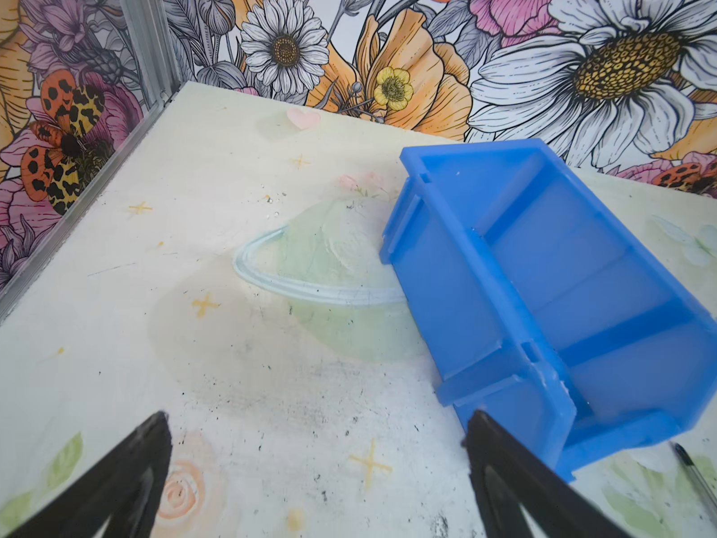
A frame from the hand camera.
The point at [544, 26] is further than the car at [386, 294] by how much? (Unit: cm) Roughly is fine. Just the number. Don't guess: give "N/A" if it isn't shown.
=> N/A
Measure the point at [468, 88] to the point at [279, 312], straight line. (Unit: cm) Roughly is fine. Just the number.
=> 40
Point to a corner post, then give the depth in cm. Don't guess: give "N/A" if it isn't shown.
=> [154, 46], 40 cm
Point to the bin, then give the depth in cm. Don't guess: give "N/A" if it isn't shown.
=> [436, 288], 27 cm
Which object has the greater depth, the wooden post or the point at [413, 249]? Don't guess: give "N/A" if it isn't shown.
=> N/A
